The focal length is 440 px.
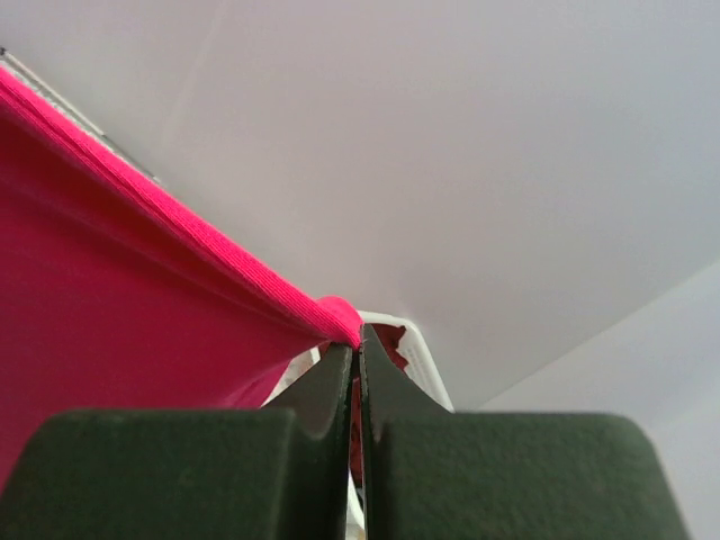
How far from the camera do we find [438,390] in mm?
785

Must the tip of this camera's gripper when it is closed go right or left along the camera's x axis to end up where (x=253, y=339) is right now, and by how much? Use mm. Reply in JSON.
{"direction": "left", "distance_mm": 34}

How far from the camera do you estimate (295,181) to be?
31.31 inches

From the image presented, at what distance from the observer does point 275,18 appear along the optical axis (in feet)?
2.211

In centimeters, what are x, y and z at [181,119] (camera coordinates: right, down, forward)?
(-32.8, -28.5, 80.7)

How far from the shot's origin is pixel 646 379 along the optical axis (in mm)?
598

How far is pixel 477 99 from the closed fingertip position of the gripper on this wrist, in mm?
591

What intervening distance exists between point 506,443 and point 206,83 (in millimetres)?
849

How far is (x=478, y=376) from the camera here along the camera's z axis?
871 millimetres

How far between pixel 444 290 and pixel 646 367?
0.329m

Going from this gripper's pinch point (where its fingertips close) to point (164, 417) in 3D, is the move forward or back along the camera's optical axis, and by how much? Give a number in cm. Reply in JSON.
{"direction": "back", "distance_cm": 11.5}

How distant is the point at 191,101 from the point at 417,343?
60.3 cm

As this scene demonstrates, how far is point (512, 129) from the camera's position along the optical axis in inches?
25.47

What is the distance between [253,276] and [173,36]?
79.3cm

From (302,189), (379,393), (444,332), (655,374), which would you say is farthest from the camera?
(444,332)

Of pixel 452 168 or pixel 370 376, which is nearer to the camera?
pixel 370 376

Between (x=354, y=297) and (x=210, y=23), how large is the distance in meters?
0.534

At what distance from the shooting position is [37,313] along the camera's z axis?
0.457 feet

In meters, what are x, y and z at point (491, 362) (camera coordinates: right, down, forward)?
(0.251, 0.169, 0.848)

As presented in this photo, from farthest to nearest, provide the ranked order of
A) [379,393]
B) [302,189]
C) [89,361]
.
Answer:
[302,189]
[89,361]
[379,393]

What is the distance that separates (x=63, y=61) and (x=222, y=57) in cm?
34.7

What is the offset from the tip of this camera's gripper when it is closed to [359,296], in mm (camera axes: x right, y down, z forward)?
(-1, 23, 721)

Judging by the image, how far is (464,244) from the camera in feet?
2.466

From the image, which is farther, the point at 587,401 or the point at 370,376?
the point at 587,401

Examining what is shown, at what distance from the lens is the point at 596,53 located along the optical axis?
578 mm

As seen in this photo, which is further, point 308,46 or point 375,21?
point 308,46

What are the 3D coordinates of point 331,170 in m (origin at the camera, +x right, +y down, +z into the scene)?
(-0.050, -0.180, 0.763)
